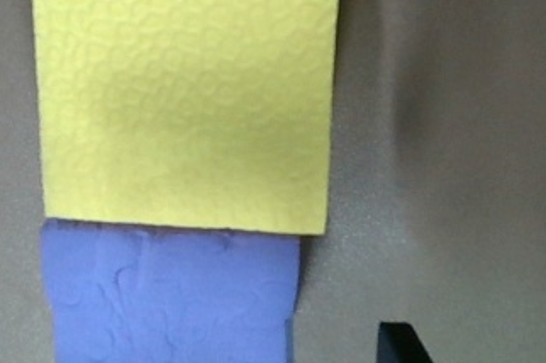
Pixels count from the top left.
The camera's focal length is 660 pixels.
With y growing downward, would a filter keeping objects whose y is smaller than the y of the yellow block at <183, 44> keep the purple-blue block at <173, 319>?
No

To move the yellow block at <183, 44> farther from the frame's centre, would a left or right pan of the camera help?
Right

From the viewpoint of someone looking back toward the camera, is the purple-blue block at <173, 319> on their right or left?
Right

